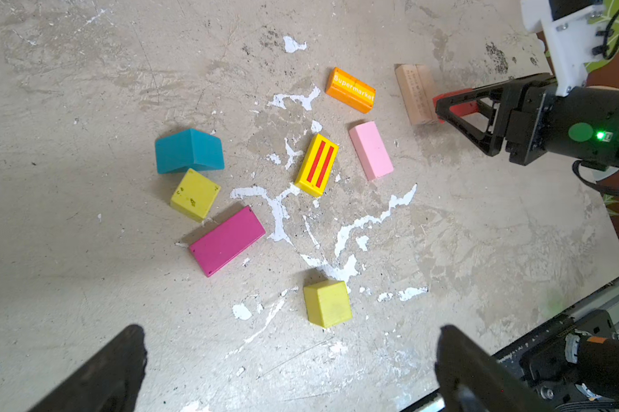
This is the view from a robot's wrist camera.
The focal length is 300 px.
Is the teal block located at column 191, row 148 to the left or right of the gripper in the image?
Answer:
Left.
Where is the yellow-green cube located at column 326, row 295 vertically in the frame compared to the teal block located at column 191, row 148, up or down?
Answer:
Down.
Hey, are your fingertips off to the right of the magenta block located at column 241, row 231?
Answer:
Yes.
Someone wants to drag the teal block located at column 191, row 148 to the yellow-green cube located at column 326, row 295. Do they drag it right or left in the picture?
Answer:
Right.
